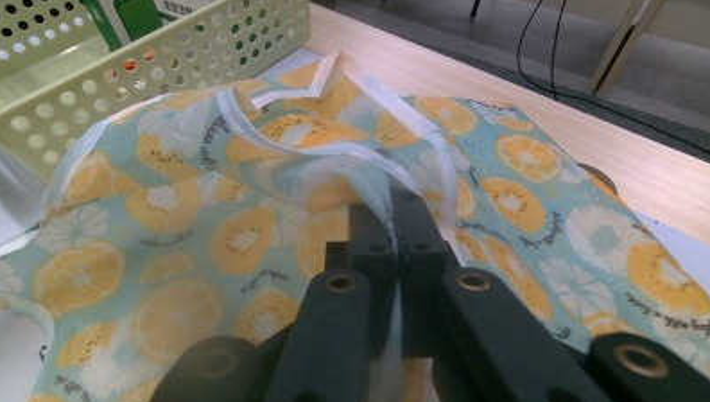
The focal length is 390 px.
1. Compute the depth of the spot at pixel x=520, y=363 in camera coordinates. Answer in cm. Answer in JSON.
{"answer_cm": 5.3}
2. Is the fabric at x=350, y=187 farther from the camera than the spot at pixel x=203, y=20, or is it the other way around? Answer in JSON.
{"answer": "spot at pixel x=203, y=20"}
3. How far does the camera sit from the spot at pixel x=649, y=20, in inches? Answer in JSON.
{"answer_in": 44.6}
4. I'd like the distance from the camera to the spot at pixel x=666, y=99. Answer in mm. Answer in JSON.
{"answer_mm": 1321}
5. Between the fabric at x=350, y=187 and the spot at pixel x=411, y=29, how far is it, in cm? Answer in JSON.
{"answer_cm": 168.6}
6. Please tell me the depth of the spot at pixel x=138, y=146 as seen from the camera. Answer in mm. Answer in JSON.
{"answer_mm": 174}
